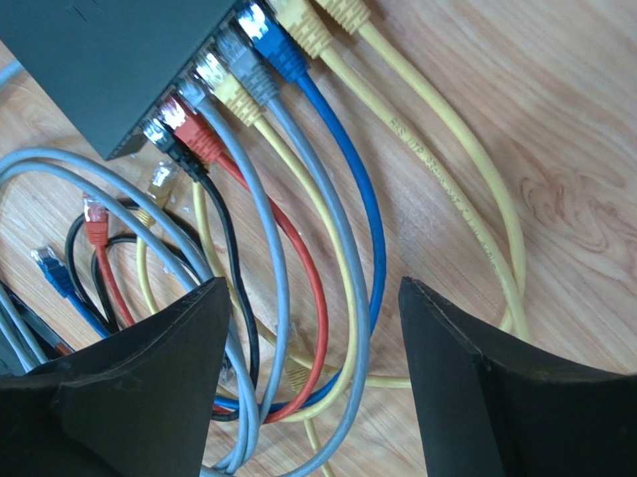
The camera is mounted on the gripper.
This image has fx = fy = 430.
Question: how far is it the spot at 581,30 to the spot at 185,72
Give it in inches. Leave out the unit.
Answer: 6.2

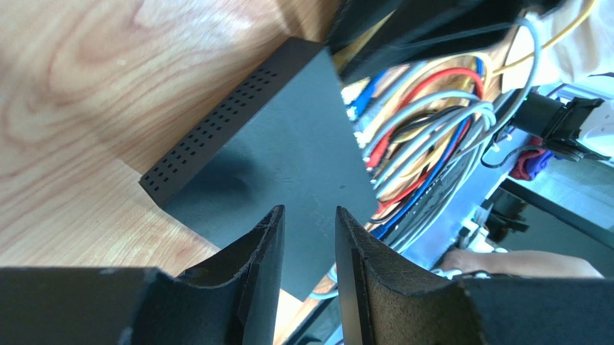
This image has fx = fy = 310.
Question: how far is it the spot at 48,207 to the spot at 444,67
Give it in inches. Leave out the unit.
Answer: 11.8

